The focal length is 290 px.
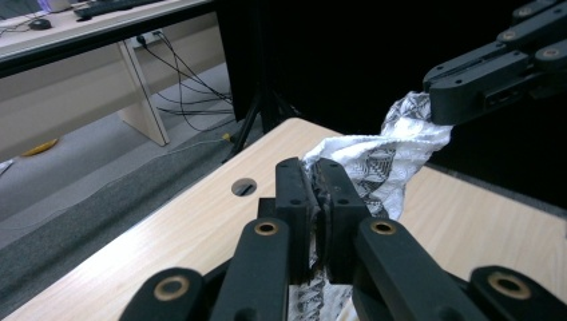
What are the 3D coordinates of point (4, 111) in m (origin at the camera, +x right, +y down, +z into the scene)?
(-1.105, -0.194, 1.143)

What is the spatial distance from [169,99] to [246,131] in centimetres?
91.9

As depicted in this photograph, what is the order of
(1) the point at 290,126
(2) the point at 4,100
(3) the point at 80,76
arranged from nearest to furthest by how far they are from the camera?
(1) the point at 290,126 → (2) the point at 4,100 → (3) the point at 80,76

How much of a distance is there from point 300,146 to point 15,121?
4.149ft

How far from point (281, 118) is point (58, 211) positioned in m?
1.22

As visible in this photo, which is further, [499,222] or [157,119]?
[157,119]

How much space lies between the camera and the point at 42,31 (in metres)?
0.97

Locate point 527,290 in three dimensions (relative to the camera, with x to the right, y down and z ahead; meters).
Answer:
(0.044, 0.023, 0.052)

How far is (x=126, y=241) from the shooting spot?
0.48m

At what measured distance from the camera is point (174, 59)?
5.174 ft

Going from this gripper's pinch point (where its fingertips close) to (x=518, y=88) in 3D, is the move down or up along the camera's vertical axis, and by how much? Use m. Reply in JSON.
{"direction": "up", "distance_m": 0.040}

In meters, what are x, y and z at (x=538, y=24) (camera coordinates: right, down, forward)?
(0.125, -0.067, 0.141)

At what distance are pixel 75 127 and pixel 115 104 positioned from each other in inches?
8.19

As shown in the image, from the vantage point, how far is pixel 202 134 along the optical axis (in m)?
1.81

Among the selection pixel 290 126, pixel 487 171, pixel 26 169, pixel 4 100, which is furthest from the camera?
pixel 26 169

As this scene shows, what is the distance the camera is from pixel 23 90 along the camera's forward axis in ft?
3.80

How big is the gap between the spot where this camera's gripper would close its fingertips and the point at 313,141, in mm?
538

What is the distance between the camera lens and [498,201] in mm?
480

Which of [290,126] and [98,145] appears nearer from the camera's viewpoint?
[290,126]

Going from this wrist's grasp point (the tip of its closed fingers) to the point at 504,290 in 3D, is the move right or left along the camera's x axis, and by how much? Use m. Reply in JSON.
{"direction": "right", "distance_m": 0.030}

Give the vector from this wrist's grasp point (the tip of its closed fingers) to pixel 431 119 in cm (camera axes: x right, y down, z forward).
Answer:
(6.3, -2.8, 2.9)

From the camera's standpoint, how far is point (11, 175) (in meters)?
1.62

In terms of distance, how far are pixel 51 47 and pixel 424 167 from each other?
1084 mm

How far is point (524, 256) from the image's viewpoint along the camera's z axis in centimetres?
40.5

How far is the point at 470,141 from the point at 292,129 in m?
0.69

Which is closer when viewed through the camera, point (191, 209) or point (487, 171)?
point (191, 209)

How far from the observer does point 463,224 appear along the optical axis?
45.3 cm
